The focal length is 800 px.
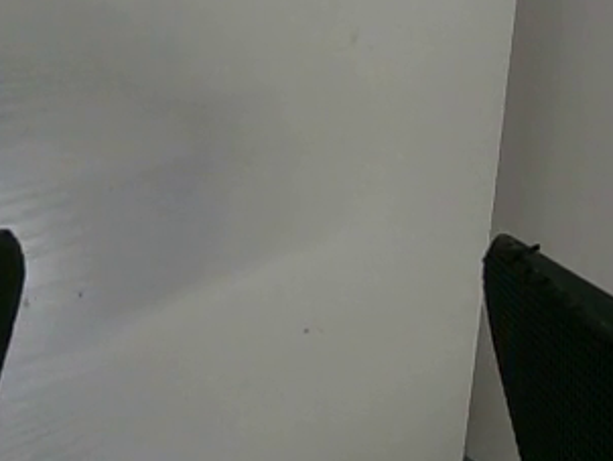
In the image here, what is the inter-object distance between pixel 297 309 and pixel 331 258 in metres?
0.025

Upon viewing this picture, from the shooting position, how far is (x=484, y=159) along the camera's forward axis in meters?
0.390

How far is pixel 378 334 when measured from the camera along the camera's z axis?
1.185 ft

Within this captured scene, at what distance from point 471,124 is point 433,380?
131mm

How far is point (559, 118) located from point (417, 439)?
0.582 feet

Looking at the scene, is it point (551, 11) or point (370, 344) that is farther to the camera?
point (551, 11)

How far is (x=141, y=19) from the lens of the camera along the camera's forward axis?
21.9 cm

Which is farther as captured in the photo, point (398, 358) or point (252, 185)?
point (398, 358)

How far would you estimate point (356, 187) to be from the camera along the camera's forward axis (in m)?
0.318

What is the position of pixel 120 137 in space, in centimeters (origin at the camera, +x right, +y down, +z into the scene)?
(-5.3, -2.7, 22.6)

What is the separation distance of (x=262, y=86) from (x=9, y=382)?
120mm

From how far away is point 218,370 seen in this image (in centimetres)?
28.8

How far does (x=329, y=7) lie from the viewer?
276 millimetres

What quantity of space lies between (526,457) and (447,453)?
12.96 inches

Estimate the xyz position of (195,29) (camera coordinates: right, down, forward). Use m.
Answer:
(-0.033, -0.060, 0.235)

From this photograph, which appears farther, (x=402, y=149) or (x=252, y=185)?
(x=402, y=149)

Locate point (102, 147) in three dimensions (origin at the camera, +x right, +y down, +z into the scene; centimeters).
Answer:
(-5.8, -2.4, 22.2)

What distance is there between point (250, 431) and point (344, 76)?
13.9cm

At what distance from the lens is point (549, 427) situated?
12.1cm

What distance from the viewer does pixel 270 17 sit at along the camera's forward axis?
0.842 ft

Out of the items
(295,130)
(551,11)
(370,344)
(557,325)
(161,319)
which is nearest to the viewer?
(557,325)

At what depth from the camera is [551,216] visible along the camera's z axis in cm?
42.0

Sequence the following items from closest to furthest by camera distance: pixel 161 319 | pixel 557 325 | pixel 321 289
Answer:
pixel 557 325 < pixel 161 319 < pixel 321 289
